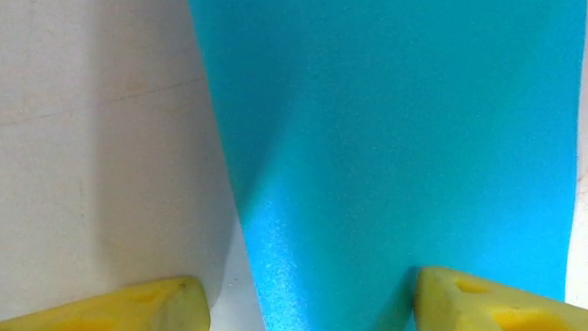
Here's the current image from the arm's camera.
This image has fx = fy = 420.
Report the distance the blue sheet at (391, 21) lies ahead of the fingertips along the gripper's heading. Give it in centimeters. 1.3 centimeters along the approach axis.
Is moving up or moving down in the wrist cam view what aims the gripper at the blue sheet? Go up.
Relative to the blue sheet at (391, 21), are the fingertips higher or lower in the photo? In the photo, the fingertips appear lower than the blue sheet at (391, 21).
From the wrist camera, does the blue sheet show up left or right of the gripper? Right, I think.
